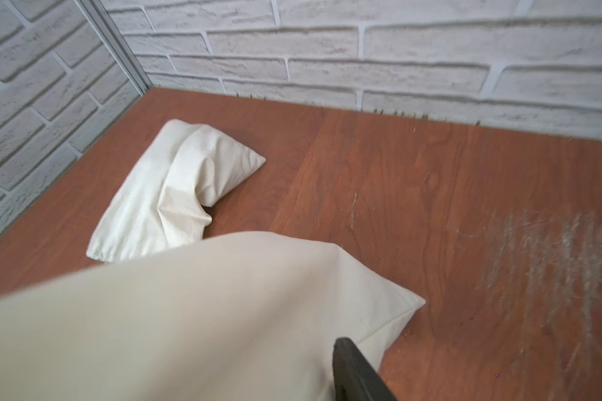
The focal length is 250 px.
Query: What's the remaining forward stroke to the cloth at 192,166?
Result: 26.6cm
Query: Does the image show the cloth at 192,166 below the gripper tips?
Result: no
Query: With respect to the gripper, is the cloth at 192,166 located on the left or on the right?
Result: left
